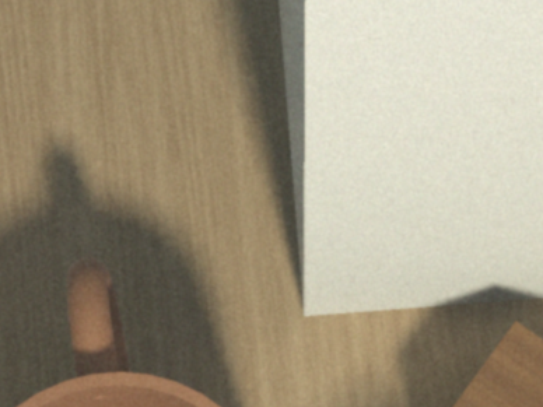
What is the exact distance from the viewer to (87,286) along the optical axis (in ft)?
1.439

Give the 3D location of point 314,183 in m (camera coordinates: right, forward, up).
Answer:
(0.009, 0.390, 0.004)

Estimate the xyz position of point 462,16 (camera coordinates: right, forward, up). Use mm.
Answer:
(32, 307, 31)

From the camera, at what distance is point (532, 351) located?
0.464 metres

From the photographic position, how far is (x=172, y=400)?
0.426 metres

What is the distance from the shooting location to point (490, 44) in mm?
320

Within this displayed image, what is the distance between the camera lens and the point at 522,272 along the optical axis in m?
0.476

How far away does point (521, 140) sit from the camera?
0.372 m

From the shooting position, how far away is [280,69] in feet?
1.727

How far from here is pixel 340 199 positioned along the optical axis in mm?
403

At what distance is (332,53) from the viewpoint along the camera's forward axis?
0.319 metres
